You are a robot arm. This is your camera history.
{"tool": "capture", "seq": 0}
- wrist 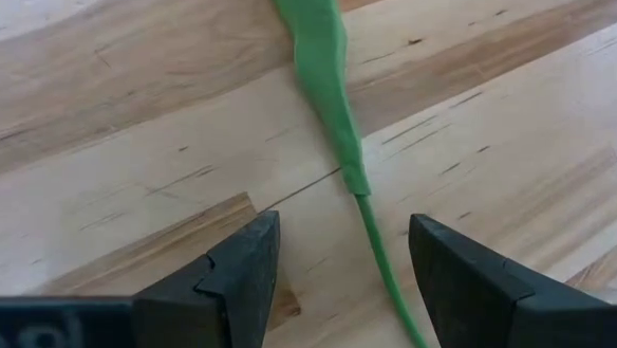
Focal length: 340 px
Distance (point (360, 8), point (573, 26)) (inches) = 4
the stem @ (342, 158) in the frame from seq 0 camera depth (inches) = 5
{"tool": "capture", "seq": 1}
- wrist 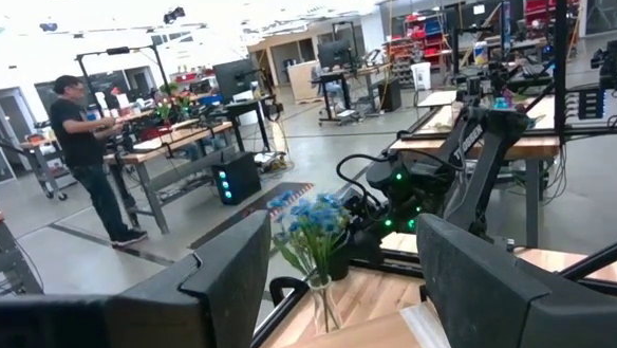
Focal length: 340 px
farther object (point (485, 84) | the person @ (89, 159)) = person @ (89, 159)
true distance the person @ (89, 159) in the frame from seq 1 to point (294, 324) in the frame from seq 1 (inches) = 127
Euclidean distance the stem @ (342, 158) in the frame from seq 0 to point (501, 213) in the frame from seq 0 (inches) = 3
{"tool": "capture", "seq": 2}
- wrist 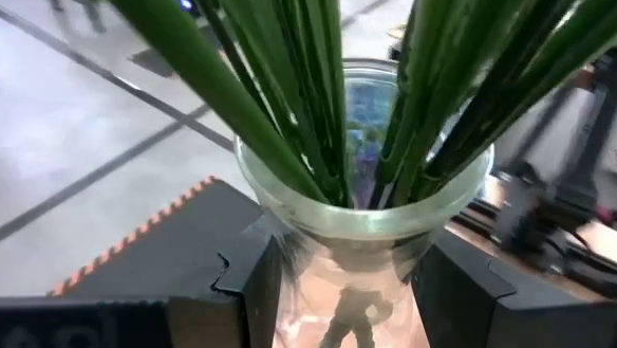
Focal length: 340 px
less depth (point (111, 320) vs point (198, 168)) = point (111, 320)
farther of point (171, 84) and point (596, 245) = point (171, 84)
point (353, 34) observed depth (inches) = 118
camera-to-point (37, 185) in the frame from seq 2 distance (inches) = 68
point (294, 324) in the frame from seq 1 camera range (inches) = 31
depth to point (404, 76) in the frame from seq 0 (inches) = 5
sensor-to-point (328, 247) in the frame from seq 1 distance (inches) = 26
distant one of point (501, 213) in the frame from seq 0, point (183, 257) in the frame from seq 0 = point (501, 213) in the frame from seq 0
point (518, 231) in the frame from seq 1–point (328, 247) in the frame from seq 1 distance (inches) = 80
